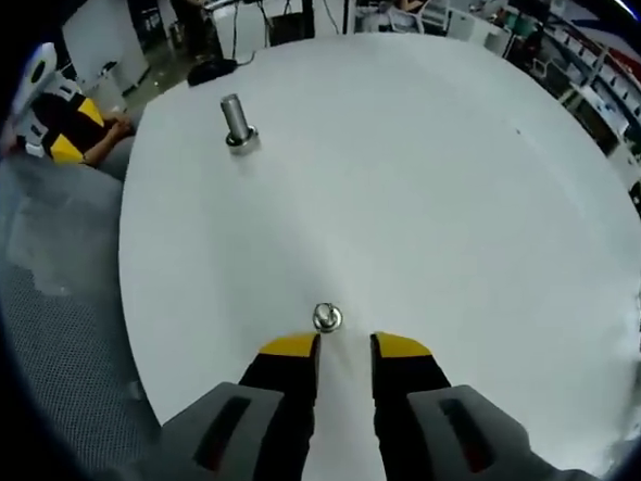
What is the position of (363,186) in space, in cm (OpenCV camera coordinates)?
(3.9, -5.0, 20.4)

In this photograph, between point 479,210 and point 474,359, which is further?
point 479,210

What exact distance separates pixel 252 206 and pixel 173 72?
3.539m

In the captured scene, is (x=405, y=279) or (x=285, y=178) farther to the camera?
(x=285, y=178)

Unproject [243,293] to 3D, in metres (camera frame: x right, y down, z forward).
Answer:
(-0.060, 0.042, 0.169)

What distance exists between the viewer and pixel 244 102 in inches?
11.05

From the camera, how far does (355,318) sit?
6.19 inches

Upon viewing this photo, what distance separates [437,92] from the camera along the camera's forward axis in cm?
27.8

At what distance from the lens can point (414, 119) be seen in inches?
9.62

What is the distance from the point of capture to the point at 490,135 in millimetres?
235

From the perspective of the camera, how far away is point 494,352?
132 mm

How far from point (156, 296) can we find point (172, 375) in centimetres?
7.3

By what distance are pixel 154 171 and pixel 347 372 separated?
0.317m

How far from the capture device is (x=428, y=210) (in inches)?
7.47

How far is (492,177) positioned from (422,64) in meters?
0.313

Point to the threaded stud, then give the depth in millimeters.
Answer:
(236, 119), 196 millimeters

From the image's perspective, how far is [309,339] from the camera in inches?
3.79

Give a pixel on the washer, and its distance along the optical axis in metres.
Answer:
[327,318], 0.158 metres

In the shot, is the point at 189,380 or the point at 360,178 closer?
the point at 189,380
